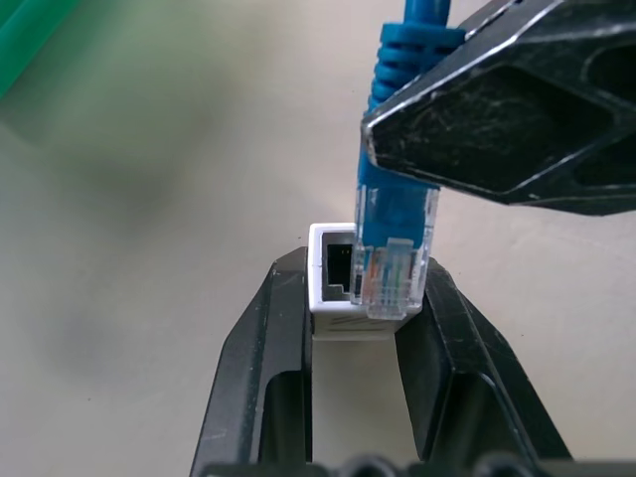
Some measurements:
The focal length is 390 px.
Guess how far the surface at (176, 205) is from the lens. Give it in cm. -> 10.5 cm.
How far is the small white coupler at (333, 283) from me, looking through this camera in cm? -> 7.9 cm.
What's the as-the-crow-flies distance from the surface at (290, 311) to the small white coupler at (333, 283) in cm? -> 1.3 cm.
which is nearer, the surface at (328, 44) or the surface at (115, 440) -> The surface at (115, 440).
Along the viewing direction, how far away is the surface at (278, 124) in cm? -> 11.2 cm.
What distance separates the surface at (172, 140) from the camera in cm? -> 10.9 cm.
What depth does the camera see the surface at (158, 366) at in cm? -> 9.7 cm.
